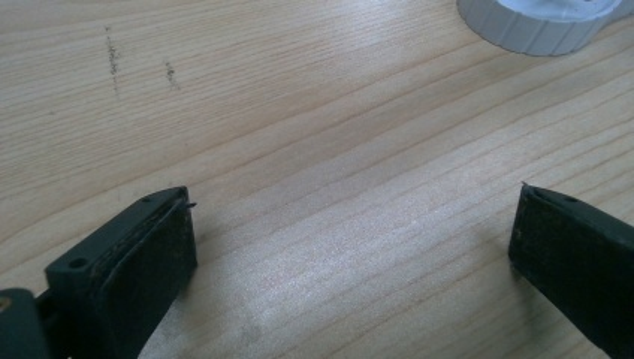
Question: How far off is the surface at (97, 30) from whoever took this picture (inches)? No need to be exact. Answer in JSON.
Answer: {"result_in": 6}

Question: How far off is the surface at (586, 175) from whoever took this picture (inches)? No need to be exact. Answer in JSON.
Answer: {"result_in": 4}

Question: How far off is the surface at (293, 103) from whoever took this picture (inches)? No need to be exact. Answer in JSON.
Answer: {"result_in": 5}

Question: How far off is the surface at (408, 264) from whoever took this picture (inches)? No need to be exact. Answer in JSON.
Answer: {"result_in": 4}

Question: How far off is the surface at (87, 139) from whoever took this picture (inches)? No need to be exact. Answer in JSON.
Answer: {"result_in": 5}

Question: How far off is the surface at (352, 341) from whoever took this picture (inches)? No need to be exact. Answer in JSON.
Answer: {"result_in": 3}

